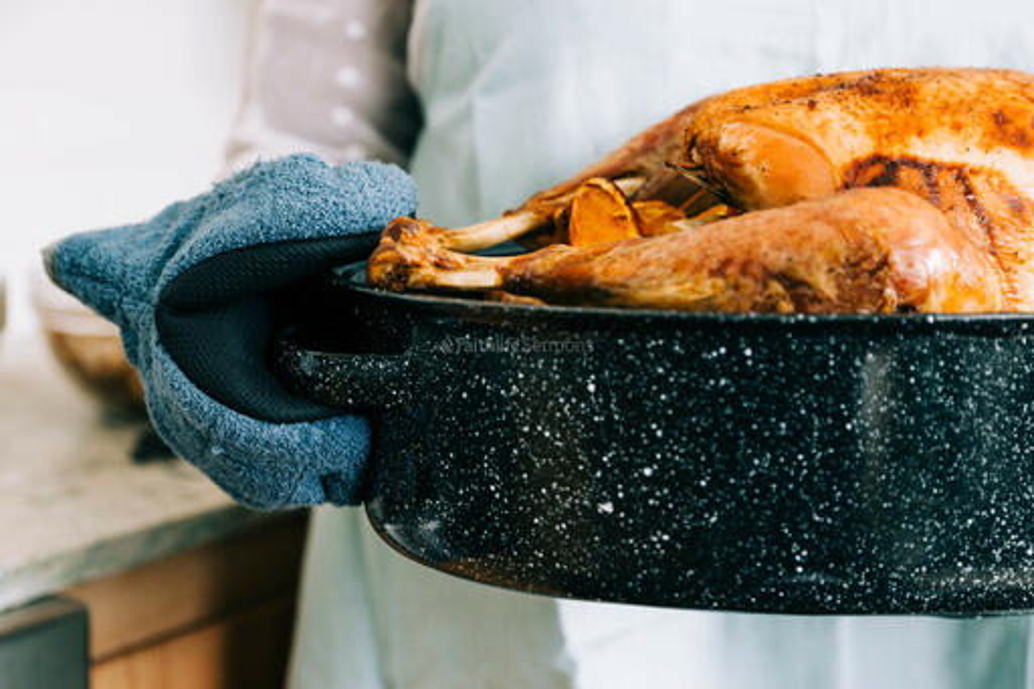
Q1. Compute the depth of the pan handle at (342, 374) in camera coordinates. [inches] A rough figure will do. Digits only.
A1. 25

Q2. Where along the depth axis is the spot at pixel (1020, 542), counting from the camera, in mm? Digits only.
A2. 571

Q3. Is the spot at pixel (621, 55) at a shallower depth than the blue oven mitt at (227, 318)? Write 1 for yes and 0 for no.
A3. 0

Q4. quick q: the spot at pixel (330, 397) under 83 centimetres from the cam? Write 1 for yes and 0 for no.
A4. 1

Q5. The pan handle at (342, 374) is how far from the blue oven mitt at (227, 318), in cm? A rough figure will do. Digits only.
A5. 7

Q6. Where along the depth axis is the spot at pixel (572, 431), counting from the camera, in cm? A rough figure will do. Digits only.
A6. 57

